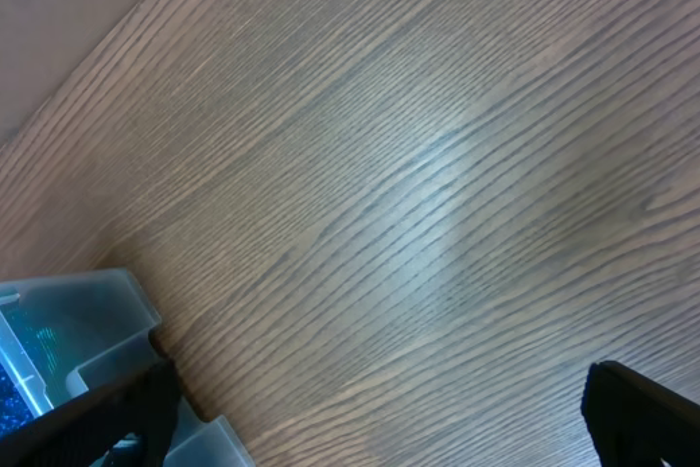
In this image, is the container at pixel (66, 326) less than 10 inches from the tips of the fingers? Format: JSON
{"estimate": false}
